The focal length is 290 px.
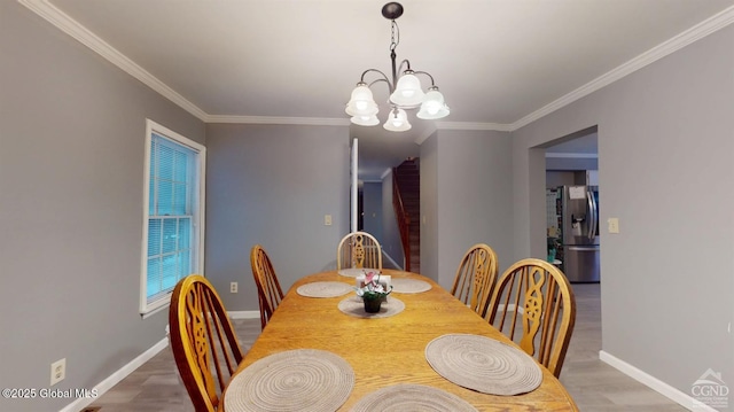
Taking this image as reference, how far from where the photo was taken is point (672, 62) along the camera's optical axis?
1857mm

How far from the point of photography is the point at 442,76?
7.52ft

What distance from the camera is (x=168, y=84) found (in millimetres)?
2467

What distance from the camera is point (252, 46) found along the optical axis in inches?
74.6

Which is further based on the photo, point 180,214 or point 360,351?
point 180,214

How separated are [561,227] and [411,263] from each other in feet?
8.29

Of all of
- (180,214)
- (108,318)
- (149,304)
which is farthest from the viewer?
(180,214)

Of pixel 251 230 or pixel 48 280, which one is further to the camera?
pixel 251 230

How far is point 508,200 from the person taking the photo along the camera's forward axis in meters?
3.55

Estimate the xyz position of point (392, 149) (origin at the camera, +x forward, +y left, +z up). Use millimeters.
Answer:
(5074, -448, 975)

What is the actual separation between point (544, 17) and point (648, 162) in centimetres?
128

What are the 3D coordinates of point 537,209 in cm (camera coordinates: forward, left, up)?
(330, -192, -4)

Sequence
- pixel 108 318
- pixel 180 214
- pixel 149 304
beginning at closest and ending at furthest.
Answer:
pixel 108 318
pixel 149 304
pixel 180 214

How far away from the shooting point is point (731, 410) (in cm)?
157

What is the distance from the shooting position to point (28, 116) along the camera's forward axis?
1452 millimetres

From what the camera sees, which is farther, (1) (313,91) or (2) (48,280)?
(1) (313,91)

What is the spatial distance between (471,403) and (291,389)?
46 centimetres

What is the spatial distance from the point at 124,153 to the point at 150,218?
2.07ft

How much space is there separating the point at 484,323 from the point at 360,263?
5.00 ft

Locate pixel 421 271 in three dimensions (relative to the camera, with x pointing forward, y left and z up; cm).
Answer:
(427, -80, -95)

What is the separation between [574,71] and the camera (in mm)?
2240

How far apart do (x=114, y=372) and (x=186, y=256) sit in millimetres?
1254

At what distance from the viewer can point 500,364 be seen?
0.88 meters
